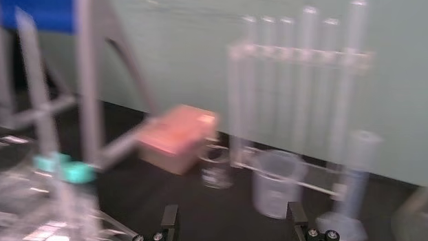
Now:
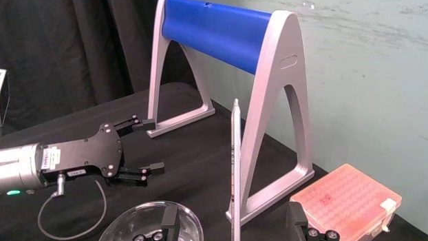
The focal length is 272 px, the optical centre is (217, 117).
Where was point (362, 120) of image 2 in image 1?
[211, 87]
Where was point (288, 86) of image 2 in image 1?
[112, 42]
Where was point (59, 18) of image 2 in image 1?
out of view
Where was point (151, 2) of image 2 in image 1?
out of view
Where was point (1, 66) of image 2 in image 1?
out of view
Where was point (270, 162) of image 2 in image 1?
[129, 125]
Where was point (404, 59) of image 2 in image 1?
[222, 31]
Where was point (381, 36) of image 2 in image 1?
[204, 16]
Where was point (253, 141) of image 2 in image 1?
[88, 87]
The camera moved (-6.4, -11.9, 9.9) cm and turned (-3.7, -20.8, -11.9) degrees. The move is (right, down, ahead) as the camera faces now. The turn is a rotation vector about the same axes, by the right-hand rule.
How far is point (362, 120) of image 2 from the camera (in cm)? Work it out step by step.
In image 1: (211, 87)
Lens distortion: small
Corrected for the turn = (211, 87) rotated by (3.7, 20.8, 11.9) degrees = (322, 77)
Parallax in y = 77 − 120 = -43 px
Pixels from centre = 77 − 117 = -40 px
Depth = (focal length × move down − pixels from centre × move ahead) ÷ parallax = (272 × (-11.9) − (-40) × 9.9) ÷ (-43) = (-3236.8 − (-396)) ÷ (-43) = -2840.8 ÷ (-43) = 66.1 cm
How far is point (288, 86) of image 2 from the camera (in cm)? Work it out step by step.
In image 1: (112, 42)
Lens distortion: small
Corrected for the turn = (112, 42) rotated by (3.7, 20.8, 11.9) degrees = (232, 18)
Parallax in y = 18 − 86 = -68 px
Pixels from centre = 18 − 117 = -99 px
Depth = (focal length × move down − pixels from centre × move ahead) ÷ parallax = (272 × (-11.9) − (-99) × 9.9) ÷ (-68) = (-3236.8 − (-980.1)) ÷ (-68) = -2256.7 ÷ (-68) = 33.2 cm
